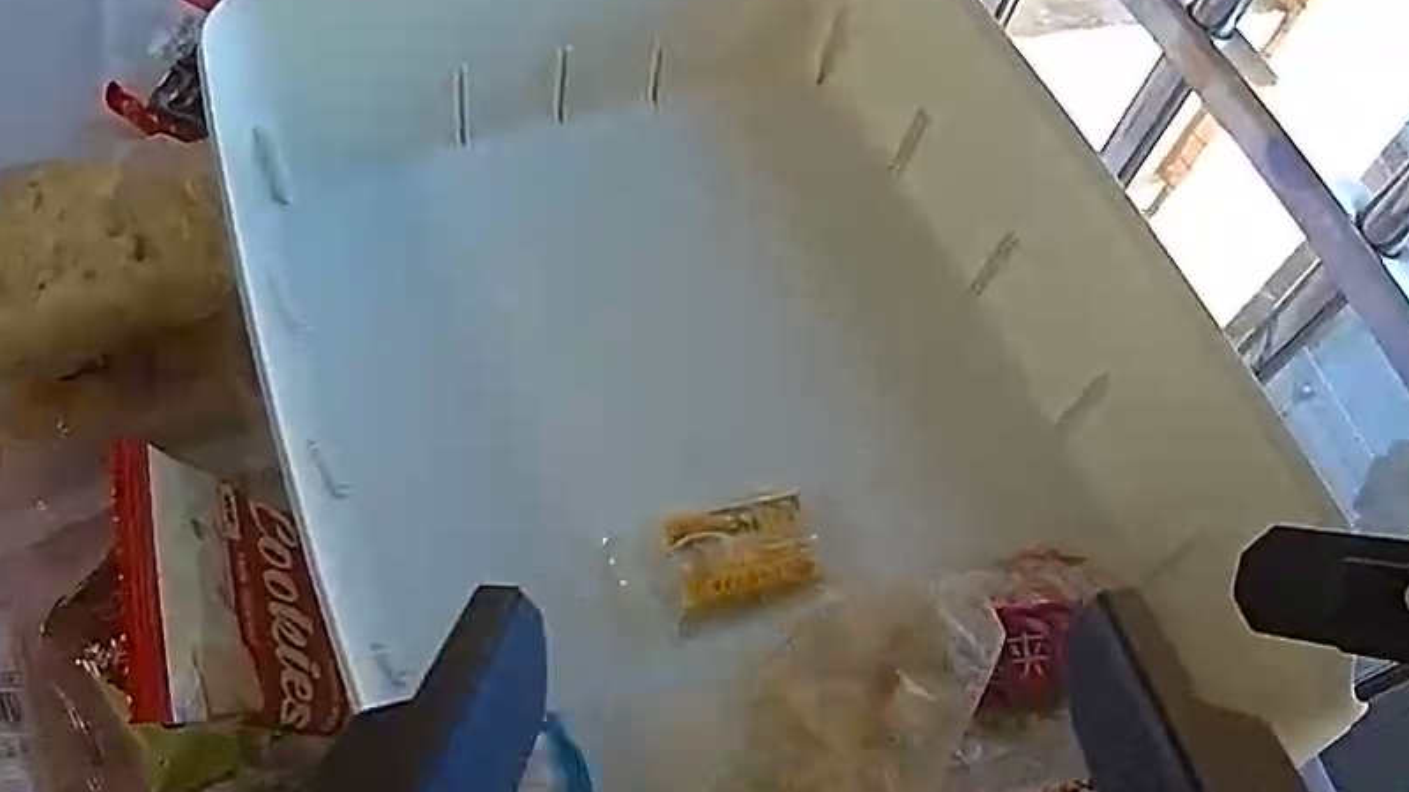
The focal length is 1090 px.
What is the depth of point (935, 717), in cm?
25.0
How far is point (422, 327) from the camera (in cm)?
33.5
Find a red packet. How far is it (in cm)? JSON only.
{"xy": [1030, 637], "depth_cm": 29.1}
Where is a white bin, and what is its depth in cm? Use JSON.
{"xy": [380, 62], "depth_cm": 33.0}
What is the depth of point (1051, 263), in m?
0.352
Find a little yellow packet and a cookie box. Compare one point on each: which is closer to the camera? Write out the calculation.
Little yellow packet: at (730, 545), depth ≈ 30.2 cm
Cookie box: at (238, 604), depth ≈ 22.5 cm
Comparison: 22.5 < 30.2
Closer: cookie box
